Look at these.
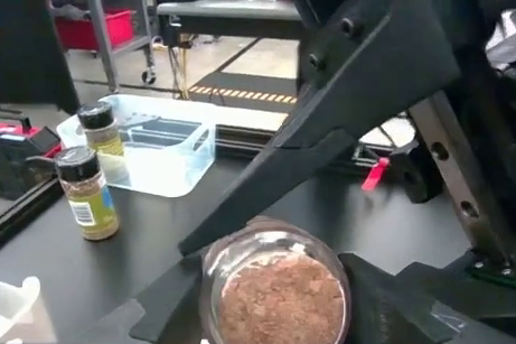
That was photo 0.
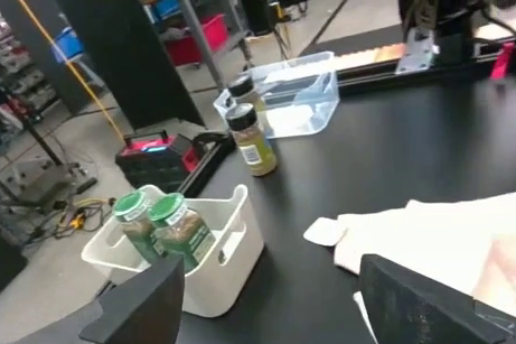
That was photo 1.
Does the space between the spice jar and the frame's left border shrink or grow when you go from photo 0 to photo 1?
Grow
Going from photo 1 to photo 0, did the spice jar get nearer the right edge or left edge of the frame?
Left edge
